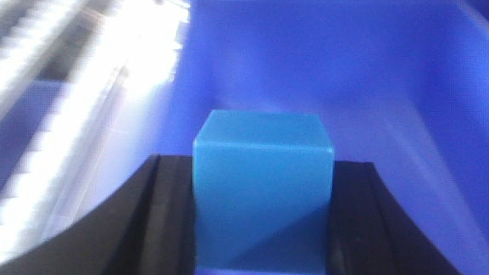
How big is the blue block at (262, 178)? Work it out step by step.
Physical size ≈ 4.3 cm
Endpoints: (258, 269), (265, 113)
Size in pixels = √((265 - 258)² + (269 - 113)²) = 156 px
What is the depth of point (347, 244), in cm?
8.4
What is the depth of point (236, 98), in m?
0.61
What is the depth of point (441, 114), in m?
0.53
